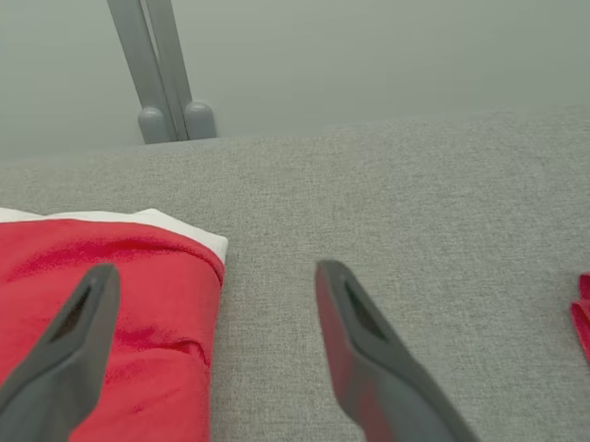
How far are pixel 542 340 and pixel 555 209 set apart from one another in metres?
0.097

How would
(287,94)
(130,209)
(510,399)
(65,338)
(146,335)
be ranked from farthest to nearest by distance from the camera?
(287,94), (130,209), (510,399), (146,335), (65,338)

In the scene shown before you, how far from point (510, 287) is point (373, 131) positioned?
0.170 metres

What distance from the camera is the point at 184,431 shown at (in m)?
0.179

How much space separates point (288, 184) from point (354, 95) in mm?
375

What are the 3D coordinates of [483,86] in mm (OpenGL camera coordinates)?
(234, 171, -684)

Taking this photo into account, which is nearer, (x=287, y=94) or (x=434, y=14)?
(x=434, y=14)

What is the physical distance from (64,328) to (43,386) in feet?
0.049

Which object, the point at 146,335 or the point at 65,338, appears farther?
the point at 146,335

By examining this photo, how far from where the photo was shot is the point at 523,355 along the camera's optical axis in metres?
0.247

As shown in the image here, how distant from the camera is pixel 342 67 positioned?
65.4 cm

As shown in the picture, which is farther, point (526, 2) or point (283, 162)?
point (526, 2)

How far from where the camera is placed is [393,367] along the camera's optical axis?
8.3 cm

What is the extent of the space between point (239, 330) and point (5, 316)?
0.381ft

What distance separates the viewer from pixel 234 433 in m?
0.216

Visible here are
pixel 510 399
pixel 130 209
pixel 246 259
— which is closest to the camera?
pixel 510 399

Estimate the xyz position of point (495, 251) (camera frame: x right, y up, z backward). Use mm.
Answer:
(107, -17, -292)

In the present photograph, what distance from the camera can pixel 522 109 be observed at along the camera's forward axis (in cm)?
41.3

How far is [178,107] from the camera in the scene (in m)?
0.682

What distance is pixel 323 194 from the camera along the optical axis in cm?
33.4

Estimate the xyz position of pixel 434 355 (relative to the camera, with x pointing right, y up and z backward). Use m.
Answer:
(0.064, -0.064, -0.246)

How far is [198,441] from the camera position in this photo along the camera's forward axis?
179 millimetres

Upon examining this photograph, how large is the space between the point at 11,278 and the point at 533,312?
26.2 centimetres
